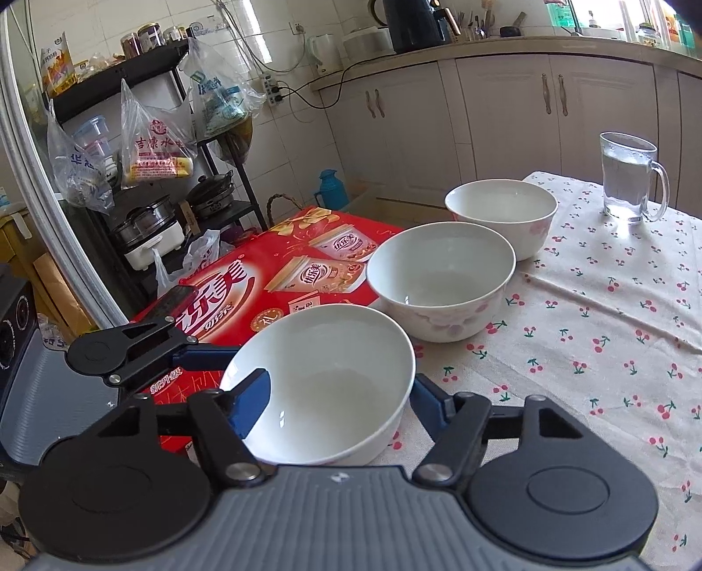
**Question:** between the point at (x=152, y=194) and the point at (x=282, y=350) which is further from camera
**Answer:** the point at (x=152, y=194)

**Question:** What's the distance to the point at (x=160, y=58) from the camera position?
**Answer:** ~81.8 centimetres

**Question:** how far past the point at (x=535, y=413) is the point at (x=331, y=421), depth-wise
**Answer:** ~8.5 centimetres

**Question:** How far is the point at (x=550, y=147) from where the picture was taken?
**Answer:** ~86.9 centimetres

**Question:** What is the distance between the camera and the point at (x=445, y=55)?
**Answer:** ~90.9 centimetres

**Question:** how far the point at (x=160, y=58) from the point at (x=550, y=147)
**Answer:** ~144.3 centimetres

